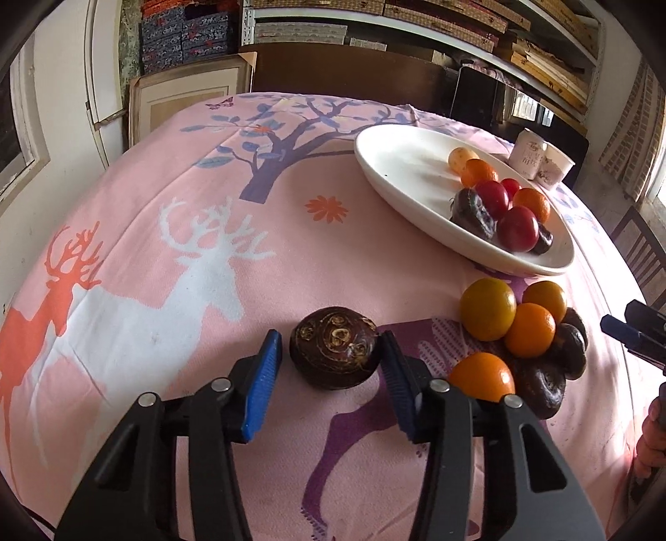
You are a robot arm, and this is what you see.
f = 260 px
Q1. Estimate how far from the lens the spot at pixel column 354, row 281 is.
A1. Approx. 15.5 cm

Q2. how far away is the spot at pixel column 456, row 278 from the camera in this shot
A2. Approx. 16.6 cm

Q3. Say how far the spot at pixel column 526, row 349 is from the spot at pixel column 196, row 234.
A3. Approx. 22.8 cm

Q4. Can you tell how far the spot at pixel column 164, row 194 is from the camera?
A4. Approx. 18.6 cm

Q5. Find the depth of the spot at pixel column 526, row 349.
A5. Approx. 11.3 cm

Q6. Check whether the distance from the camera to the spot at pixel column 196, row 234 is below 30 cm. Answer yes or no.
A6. Yes

